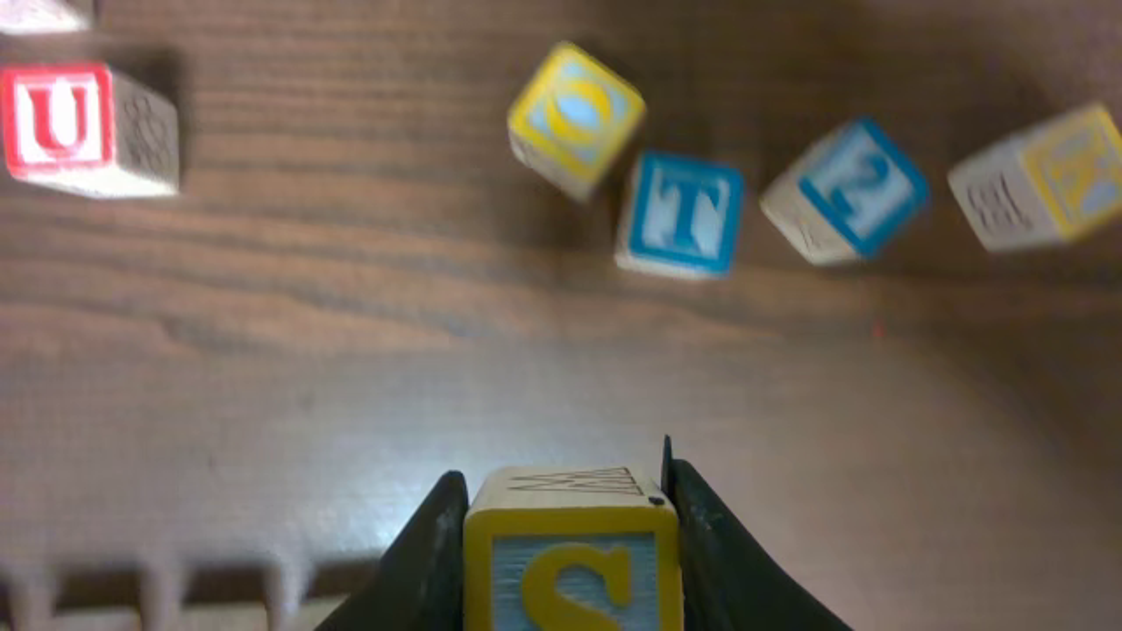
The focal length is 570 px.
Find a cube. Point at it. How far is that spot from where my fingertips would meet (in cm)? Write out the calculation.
Where the fingertips would meet: pixel (554, 521), depth ≈ 9.5 cm
Cube: pixel (570, 528), depth ≈ 7.7 cm
Forward = object depth - fingertip depth = 7.7 - 9.5 = -1.8 cm
Right of the fingertips ≈ 0.2 cm
Down from the fingertips ≈ -0.6 cm
Straight-line distance = sqrt(forward^2 + right^2 + down^2) = sqrt((-1.8)^2 + 0.2^2 + (-0.6)^2) = 1.9 cm
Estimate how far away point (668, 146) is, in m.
0.193
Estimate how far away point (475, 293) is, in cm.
19.2
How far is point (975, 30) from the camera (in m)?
0.196
